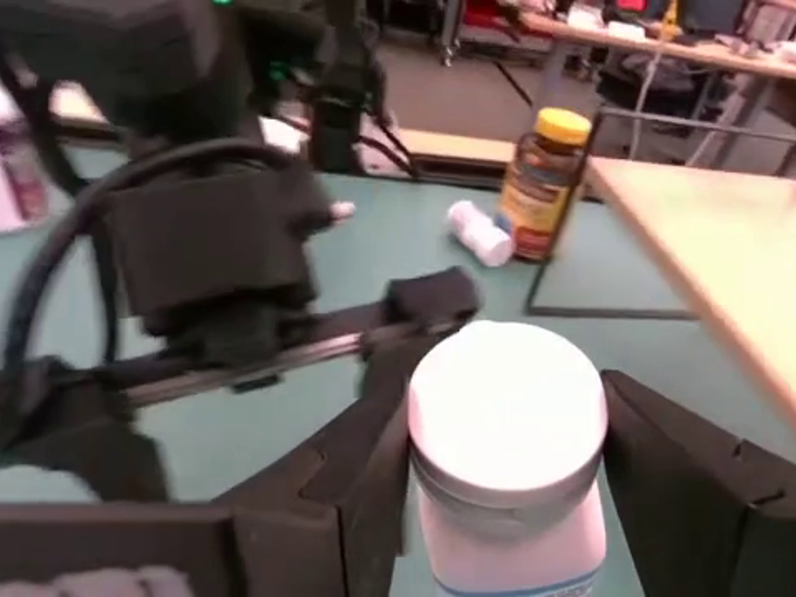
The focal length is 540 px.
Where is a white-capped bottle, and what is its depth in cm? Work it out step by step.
Position in the image: (508, 435)
Edge pixels: (413, 458), (601, 458)
Apparent size = 601 - 413 = 188 px
True size ≈ 3.2 cm
Distance from the camera = focal length · true size / apparent size = 540 · 3.2 / 188 = 9.2 cm
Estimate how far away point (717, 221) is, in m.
0.328
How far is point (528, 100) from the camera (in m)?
3.773
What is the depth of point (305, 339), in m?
0.200
